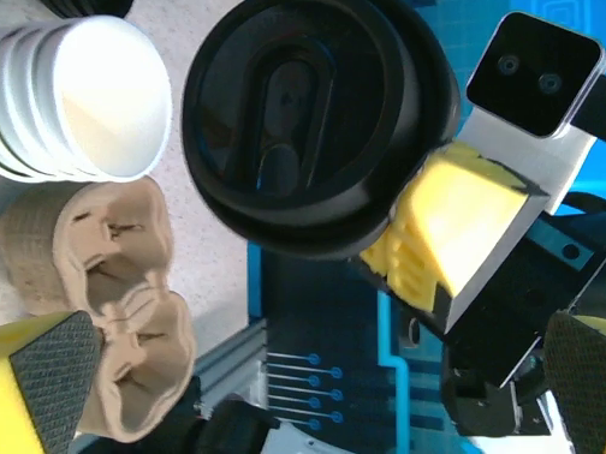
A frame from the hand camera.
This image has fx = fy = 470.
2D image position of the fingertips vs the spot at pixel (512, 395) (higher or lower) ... Higher.
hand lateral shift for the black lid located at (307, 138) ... 4 millimeters to the left.
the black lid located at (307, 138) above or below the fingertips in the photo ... Above.
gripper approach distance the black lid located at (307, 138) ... 52 millimeters.
